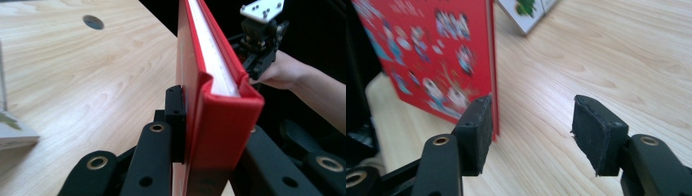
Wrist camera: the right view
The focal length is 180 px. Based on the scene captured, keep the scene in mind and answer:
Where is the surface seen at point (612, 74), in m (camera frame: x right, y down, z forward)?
(0.129, -0.032, 0.243)

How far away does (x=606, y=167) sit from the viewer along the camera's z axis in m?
0.07

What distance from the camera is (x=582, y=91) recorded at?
249 mm

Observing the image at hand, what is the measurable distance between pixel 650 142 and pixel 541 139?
17.9cm

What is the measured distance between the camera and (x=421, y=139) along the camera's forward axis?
12.55 inches

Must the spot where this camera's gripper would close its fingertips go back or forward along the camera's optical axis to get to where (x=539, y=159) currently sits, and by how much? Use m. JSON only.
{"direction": "forward", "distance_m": 0.116}

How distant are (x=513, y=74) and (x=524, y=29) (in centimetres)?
8.7

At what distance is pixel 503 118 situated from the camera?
27.5 centimetres

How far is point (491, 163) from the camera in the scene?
25.0 centimetres

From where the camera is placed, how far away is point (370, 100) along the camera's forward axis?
0.44m

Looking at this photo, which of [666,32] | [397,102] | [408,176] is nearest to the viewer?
[408,176]

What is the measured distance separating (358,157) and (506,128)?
486 mm

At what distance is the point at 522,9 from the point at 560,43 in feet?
0.30

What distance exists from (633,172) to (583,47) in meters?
0.25

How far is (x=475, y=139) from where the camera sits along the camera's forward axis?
0.07 meters

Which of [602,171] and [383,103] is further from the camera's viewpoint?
[383,103]

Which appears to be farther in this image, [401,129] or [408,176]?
[401,129]

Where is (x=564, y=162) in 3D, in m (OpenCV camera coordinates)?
(0.057, 0.079, 0.216)

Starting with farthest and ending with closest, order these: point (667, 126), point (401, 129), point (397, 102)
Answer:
point (397, 102), point (401, 129), point (667, 126)

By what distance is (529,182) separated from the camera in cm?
22.1

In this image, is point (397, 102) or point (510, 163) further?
point (397, 102)

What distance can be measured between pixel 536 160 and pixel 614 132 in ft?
0.57

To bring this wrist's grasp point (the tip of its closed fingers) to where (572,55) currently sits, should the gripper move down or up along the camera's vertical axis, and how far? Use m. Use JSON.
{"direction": "up", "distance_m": 0.074}

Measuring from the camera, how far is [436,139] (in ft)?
0.23

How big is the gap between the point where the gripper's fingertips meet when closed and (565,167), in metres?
0.14

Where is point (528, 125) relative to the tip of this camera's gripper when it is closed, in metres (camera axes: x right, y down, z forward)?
(0.005, 0.033, 0.143)

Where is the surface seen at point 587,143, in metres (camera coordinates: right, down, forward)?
(0.033, 0.022, 0.085)
